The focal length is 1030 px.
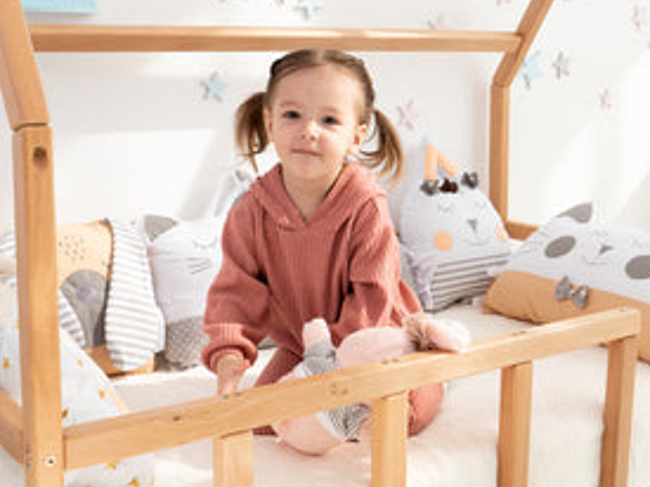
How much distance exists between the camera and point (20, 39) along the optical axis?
1.01m

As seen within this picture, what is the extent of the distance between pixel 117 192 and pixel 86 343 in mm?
313

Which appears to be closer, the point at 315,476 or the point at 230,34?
the point at 315,476

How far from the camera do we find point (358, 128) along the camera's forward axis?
1579 mm

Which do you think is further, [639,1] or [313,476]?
[639,1]

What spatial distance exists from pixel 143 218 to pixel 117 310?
21 cm

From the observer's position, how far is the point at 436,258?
2.13 meters

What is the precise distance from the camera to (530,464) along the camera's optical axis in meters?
1.53

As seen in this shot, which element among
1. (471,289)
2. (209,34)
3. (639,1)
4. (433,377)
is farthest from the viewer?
(639,1)

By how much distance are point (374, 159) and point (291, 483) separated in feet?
1.89

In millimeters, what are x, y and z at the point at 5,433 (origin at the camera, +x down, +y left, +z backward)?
(198, 333, -1101)

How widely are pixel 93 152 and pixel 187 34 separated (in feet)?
1.01

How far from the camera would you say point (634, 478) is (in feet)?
5.46

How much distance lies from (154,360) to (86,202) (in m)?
0.31

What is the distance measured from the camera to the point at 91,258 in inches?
69.4

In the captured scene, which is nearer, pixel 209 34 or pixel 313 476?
pixel 313 476

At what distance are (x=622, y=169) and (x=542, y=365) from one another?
45.2 inches

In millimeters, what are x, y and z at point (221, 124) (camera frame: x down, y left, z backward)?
(-235, 203, -2018)

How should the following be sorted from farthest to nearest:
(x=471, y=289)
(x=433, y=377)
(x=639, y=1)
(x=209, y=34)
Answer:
(x=639, y=1) > (x=471, y=289) > (x=209, y=34) > (x=433, y=377)

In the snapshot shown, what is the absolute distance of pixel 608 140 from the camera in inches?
106

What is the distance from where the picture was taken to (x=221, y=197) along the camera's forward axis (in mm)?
2006

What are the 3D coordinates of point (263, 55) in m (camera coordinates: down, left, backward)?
(-0.38, 0.12, -2.06)

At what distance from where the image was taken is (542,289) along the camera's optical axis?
1978 millimetres
